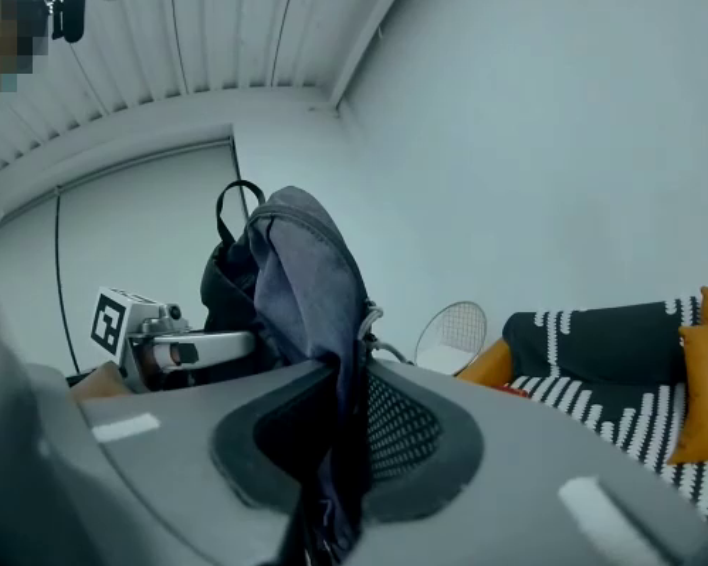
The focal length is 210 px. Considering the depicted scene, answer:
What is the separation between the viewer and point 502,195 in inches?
41.11

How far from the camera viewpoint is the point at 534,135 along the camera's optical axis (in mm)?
748

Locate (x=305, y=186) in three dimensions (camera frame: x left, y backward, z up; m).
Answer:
(0.447, -1.812, 0.874)

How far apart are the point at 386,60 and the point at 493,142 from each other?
1.332m

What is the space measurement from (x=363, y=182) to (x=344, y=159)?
322 millimetres

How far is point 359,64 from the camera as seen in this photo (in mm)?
1579

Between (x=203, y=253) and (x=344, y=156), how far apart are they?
1.650 meters

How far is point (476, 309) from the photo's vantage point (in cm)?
143.3

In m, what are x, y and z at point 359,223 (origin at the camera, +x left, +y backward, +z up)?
(-0.051, -1.925, 0.550)

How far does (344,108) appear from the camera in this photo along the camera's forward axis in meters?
1.961

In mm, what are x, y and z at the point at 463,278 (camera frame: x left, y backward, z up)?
(-790, -1453, 19)

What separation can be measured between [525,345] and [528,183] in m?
0.950

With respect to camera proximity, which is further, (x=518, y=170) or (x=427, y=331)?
(x=427, y=331)

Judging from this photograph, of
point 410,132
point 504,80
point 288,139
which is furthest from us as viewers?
point 288,139

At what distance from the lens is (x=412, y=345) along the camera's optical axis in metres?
1.962

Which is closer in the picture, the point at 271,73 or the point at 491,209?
the point at 491,209

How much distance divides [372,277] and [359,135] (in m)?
1.485

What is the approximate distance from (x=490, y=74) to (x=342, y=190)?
1495mm

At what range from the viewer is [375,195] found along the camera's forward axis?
199.3 cm

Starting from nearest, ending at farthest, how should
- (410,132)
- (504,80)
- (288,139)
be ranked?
(504,80)
(410,132)
(288,139)

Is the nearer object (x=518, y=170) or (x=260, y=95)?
(x=518, y=170)

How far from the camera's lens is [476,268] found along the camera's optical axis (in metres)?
1.349

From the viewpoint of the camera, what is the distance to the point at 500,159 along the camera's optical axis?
3.195 ft
